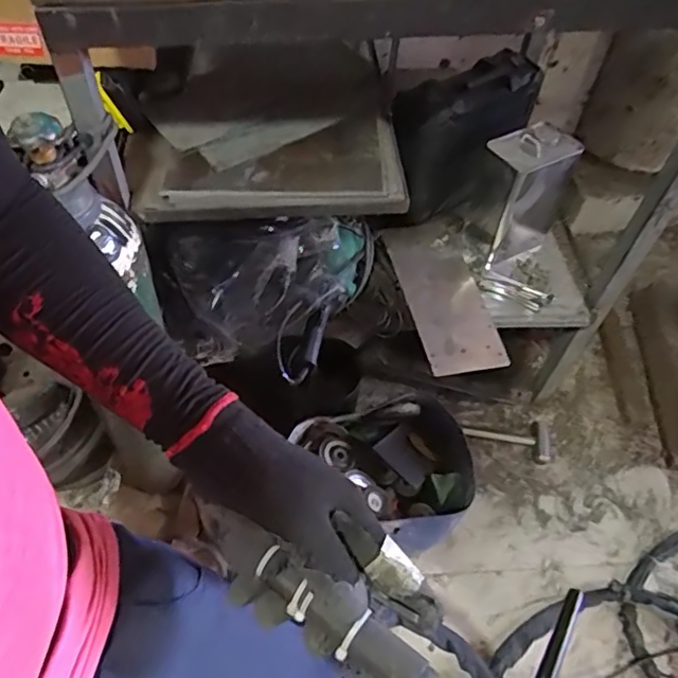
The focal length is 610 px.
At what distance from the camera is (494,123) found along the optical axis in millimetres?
1191

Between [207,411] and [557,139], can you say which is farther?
[557,139]

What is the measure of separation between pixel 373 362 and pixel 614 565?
70.1 centimetres

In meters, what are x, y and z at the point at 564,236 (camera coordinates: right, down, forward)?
(0.485, -0.225, 1.379)

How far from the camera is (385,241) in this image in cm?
131.9

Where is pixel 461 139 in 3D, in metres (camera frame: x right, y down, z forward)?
(0.238, -0.399, 1.229)

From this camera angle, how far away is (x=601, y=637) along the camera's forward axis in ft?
4.17

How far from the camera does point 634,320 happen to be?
5.655ft

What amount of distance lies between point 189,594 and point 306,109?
0.89m

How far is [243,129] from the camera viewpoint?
3.452 ft

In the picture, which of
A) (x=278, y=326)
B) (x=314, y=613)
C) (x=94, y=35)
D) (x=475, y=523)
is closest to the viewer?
(x=314, y=613)

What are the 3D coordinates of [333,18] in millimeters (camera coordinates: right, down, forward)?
(-9, -375, 704)

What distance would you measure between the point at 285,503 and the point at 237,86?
3.151 feet

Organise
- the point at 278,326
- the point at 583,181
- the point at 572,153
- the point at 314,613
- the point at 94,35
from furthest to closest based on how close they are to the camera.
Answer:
the point at 583,181, the point at 572,153, the point at 278,326, the point at 94,35, the point at 314,613

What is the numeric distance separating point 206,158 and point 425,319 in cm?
52.0

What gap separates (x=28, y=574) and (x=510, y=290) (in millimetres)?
1102

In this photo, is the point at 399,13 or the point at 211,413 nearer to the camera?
the point at 211,413

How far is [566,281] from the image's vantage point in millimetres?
1302

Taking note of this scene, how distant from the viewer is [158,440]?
421 mm

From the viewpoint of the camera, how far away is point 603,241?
6.315 ft

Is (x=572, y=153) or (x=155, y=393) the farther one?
(x=572, y=153)

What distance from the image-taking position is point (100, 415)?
3.551ft
